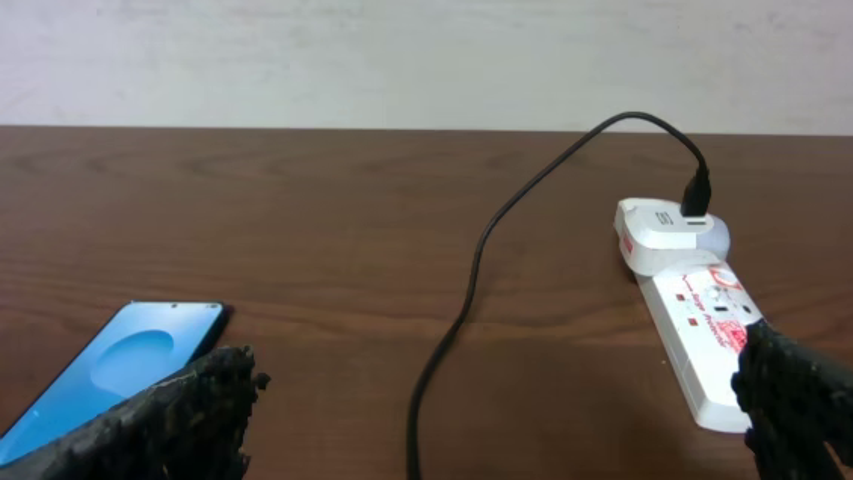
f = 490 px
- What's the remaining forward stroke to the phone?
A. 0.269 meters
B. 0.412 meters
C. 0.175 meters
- C.
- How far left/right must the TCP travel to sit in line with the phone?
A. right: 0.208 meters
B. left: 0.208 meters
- B.
